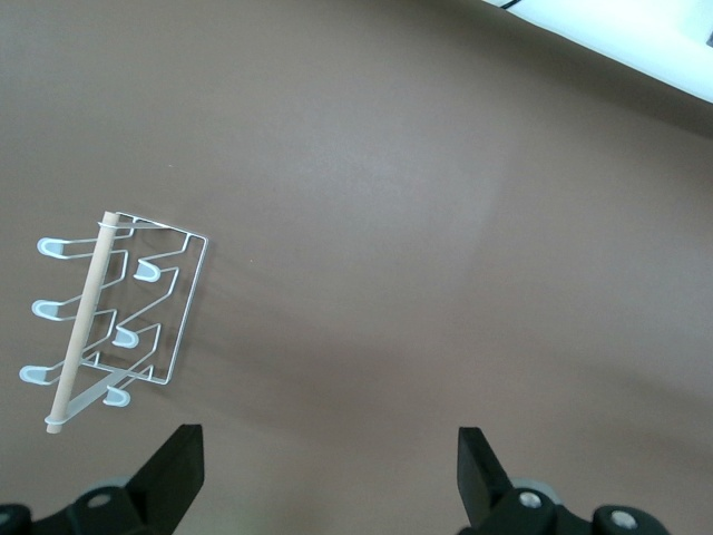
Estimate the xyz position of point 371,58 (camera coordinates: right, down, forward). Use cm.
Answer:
(1.7, -30.8, 61.9)

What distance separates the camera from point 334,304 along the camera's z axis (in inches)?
25.72

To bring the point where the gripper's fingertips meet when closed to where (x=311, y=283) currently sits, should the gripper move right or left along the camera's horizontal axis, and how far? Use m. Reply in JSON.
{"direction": "left", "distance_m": 0.062}

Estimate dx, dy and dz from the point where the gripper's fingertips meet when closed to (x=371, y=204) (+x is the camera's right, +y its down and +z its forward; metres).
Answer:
(0.027, -0.163, 0.477)

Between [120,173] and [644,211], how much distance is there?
794mm

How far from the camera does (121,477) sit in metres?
0.652

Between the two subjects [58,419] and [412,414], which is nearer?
[58,419]

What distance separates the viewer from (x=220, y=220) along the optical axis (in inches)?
24.64

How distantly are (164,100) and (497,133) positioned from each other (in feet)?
1.588

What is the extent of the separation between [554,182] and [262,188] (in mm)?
442

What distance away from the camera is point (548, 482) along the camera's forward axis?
28.16 inches

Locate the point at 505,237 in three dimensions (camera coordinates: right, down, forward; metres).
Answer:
(0.224, -0.053, 0.664)

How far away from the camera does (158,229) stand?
0.619m

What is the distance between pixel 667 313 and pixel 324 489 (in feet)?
2.055

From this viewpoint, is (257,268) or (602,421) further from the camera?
(602,421)

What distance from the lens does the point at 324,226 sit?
2.097ft

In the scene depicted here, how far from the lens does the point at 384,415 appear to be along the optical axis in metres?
0.679

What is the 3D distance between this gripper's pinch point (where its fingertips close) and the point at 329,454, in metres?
0.562

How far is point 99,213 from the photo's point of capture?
610 mm

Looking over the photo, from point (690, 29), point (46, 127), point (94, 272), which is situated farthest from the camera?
point (690, 29)

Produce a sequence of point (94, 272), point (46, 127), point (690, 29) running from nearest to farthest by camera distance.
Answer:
point (94, 272)
point (46, 127)
point (690, 29)

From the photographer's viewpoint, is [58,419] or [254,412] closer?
[58,419]

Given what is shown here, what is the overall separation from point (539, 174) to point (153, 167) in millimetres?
571

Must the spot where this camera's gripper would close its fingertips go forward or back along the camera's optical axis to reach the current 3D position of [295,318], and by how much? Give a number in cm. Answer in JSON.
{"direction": "forward", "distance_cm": 48.6}

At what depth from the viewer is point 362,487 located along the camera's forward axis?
689 millimetres

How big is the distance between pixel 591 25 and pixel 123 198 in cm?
73.5

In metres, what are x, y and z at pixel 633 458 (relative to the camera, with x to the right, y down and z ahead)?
(0.463, 0.315, 0.724)
